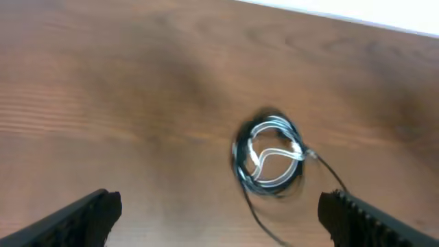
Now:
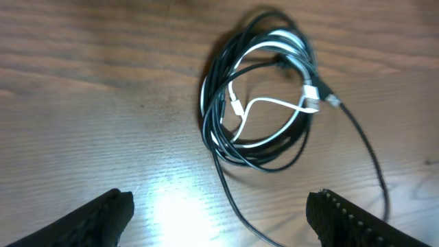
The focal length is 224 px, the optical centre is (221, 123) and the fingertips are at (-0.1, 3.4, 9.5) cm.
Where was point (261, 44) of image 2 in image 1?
[265, 122]
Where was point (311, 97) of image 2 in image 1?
[298, 151]
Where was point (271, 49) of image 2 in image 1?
[271, 126]
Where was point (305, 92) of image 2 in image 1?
[294, 149]
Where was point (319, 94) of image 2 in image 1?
[302, 148]
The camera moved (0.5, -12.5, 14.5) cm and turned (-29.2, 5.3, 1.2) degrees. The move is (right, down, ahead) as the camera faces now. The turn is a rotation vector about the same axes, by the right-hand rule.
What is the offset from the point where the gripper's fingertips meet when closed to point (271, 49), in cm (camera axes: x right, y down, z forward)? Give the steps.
In image 1: (271, 126)
Lens distortion: small
Corrected for the turn = (271, 126) rotated by (29.2, -5.3, -1.2) degrees = (253, 2)
Disparity in y = 2 − 49 = -47 px
Pixels from centre = 2 − 123 = -121 px
Depth = (focal length × move down − pixels from centre × move ahead) ÷ disparity = (224 × (-12.5) − (-121) × 14.5) ÷ (-47) = (-2800 − (-1754.5)) ÷ (-47) = -1045.5 ÷ (-47) = 22.2 cm
Right of the camera = (x − centre x) × depth ÷ focal length = (271 − 221) × 22.2 ÷ 224 = 5.0 cm
Down from the camera = (y − centre y) × depth ÷ focal length = (49 − 123) × 22.2 ÷ 224 = -7.3 cm
From the fingertips = (right, down, depth) − fingertips = (5.0, -7.3, 22.2) − (-0.1, 3.4, 9.5) = (5.1, -10.7, 12.7) cm
Between the fingers? no
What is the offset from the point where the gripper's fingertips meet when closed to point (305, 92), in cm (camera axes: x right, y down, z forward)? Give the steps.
In image 1: (294, 149)
Lens distortion: small
Corrected for the turn = (294, 149) rotated by (29.2, -5.3, -1.2) degrees = (275, 29)
Disparity in y = 29 − 92 = -63 px
Pixels from centre = 29 − 123 = -94 px
Depth = (focal length × move down − pixels from centre × move ahead) ÷ disparity = (224 × (-12.5) − (-94) × 14.5) ÷ (-63) = (-2800 − (-1363)) ÷ (-63) = -1437 ÷ (-63) = 22.8 cm
Right of the camera = (x − centre x) × depth ÷ focal length = (305 − 221) × 22.8 ÷ 224 = 8.6 cm
Down from the camera = (y − centre y) × depth ÷ focal length = (92 − 123) × 22.8 ÷ 224 = -3.2 cm
From the fingertips = (right, down, depth) − fingertips = (8.6, -3.2, 22.8) − (-0.1, 3.4, 9.5) = (8.7, -6.6, 13.3) cm
Between the fingers? no
